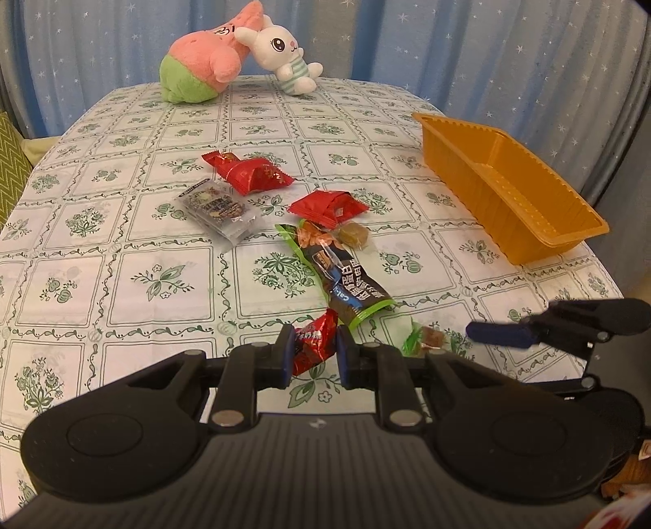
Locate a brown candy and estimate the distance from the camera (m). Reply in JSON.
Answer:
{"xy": [354, 236], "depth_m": 0.258}

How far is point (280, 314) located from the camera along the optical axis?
20.9 centimetres

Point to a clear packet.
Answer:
(218, 212)

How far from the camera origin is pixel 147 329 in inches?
7.16

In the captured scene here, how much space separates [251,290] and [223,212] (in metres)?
0.07

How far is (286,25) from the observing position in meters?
0.66

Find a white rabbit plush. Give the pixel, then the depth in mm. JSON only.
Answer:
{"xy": [285, 57], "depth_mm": 464}

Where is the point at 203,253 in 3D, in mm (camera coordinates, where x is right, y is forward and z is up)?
(-93, 237, 3)

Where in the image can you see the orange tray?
(509, 191)

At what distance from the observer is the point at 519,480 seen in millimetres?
34

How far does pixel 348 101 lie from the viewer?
542 mm

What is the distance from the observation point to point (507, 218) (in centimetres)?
26.2

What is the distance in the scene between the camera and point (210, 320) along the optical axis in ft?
0.65

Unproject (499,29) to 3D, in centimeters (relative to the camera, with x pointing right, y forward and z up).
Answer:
(54.4, 58.8, 68.2)

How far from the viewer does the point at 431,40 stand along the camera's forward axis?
663 millimetres

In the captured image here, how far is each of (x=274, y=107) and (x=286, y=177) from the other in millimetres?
239

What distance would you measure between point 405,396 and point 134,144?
43.1 centimetres

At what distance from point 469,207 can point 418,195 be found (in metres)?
0.07

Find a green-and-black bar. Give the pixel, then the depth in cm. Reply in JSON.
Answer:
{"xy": [338, 273], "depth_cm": 21.8}

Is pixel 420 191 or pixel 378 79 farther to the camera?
pixel 378 79

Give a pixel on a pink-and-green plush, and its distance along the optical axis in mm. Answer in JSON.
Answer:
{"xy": [204, 61], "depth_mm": 391}

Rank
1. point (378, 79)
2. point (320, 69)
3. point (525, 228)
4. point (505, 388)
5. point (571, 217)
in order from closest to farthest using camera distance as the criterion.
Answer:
point (505, 388), point (525, 228), point (571, 217), point (320, 69), point (378, 79)

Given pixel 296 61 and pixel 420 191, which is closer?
pixel 420 191
